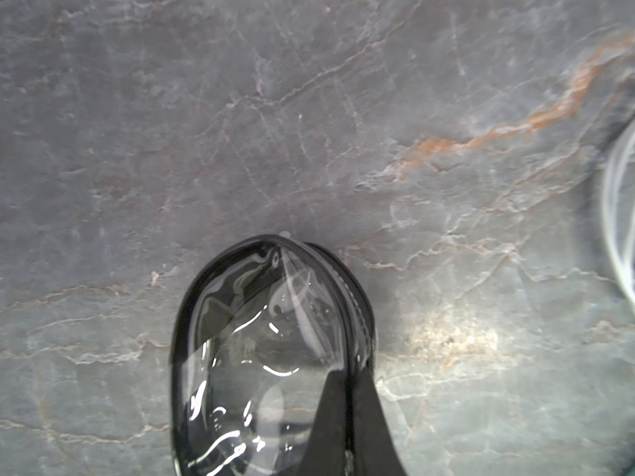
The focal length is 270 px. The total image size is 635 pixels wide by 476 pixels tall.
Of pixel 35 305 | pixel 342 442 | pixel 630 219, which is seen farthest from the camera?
pixel 35 305

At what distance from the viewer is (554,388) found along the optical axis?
4.52 inches

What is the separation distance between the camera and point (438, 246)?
0.112 m

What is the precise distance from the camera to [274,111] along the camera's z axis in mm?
112

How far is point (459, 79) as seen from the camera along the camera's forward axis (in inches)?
4.03

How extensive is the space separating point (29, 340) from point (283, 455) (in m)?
0.129

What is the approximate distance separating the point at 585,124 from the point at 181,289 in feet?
0.604

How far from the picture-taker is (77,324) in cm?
13.5

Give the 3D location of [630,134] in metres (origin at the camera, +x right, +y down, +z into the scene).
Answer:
(0.128, -0.039, 0.097)

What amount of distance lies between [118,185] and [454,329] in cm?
15.9

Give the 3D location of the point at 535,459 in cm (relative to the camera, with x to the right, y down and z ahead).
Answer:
(10.5, 10.0, 12.0)

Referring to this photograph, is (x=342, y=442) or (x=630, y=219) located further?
(x=630, y=219)

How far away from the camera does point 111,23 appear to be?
115mm

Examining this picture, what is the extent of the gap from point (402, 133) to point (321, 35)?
0.160 ft

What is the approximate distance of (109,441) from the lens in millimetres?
142

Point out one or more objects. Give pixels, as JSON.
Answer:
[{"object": "black-rimmed case", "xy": [262, 350]}]

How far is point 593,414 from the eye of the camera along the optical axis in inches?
4.50
